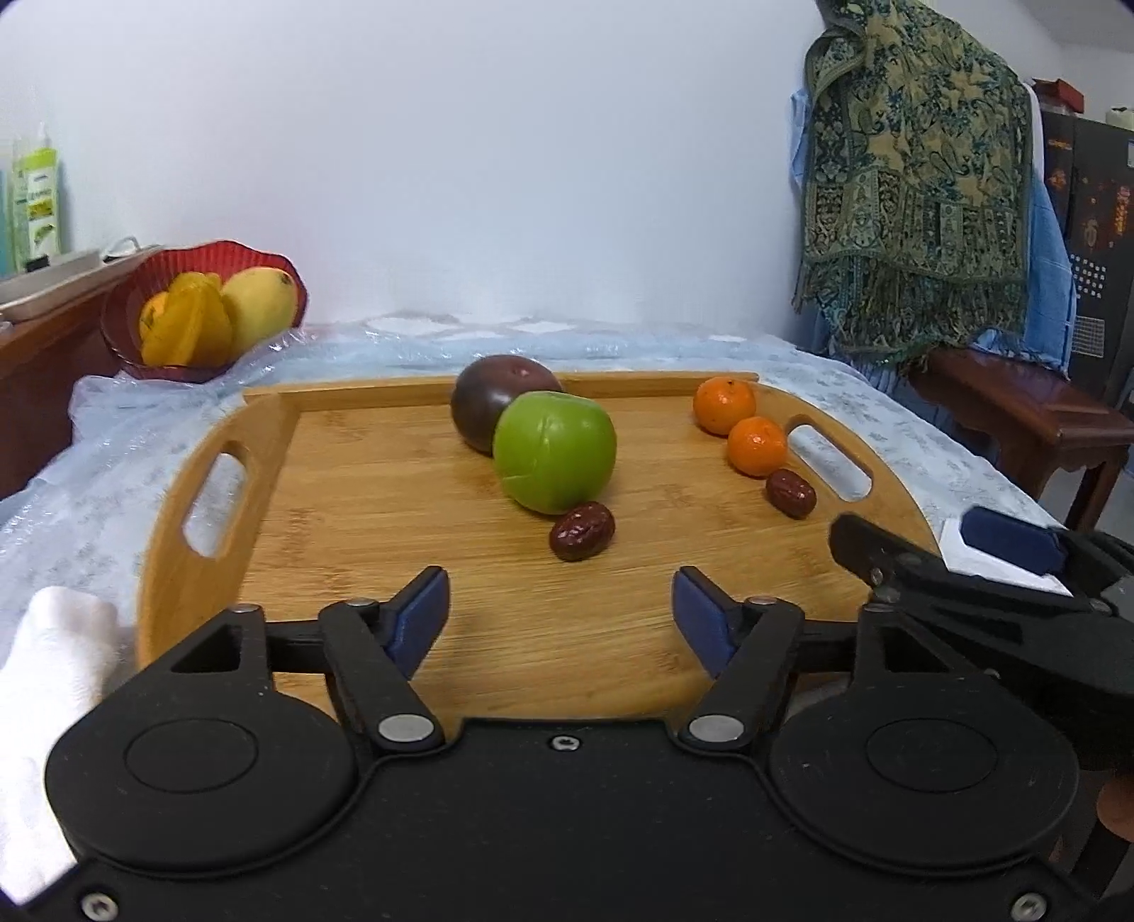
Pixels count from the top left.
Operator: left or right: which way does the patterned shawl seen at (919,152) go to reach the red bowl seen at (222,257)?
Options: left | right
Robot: left
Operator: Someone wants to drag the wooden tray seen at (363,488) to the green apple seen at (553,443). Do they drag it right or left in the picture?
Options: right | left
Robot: right
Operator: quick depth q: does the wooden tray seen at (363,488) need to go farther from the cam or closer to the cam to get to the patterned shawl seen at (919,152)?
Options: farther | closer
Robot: farther
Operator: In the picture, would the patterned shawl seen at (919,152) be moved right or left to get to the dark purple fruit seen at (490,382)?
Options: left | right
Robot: left
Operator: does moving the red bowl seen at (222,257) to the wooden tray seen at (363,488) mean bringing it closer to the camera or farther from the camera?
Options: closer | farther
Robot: closer
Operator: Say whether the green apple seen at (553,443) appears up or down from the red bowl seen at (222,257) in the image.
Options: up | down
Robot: down
